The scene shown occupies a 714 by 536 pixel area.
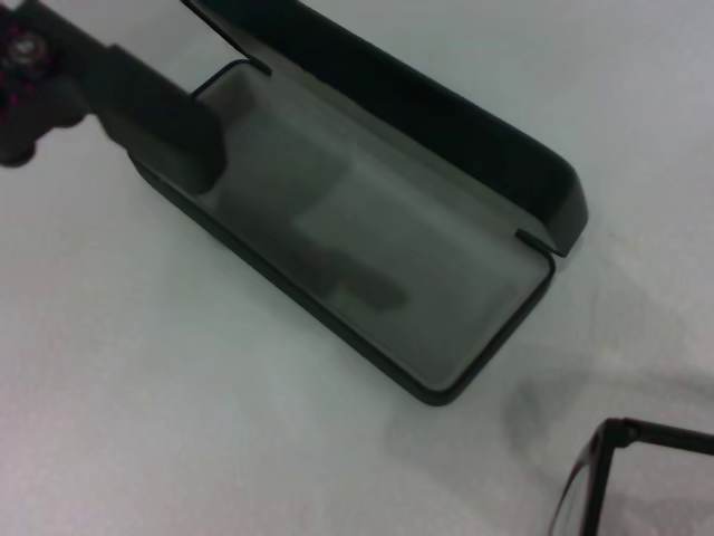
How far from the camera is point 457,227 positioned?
0.252 m

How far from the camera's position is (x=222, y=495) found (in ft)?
0.696

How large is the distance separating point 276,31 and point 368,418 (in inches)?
4.90

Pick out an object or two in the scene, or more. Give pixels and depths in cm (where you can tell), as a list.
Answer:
- glasses [607, 447]
- case [368, 245]: 25.0 cm

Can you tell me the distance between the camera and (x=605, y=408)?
0.219 metres

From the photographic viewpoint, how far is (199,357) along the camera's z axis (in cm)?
23.4

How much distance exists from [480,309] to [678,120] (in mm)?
119

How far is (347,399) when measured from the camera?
22.5 centimetres

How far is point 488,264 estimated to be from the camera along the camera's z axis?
243mm

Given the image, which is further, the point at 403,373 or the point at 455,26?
the point at 455,26

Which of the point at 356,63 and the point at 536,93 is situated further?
the point at 536,93

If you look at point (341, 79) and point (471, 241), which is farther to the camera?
point (471, 241)

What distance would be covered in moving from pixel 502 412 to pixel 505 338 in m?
0.025

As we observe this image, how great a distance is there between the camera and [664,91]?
0.921 ft

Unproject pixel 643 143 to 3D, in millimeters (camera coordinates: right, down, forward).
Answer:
(110, -50, 269)

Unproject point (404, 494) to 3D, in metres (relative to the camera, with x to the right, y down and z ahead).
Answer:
(0.012, 0.069, 0.209)

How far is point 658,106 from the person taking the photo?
27.7 cm

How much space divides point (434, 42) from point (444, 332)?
14.0 cm
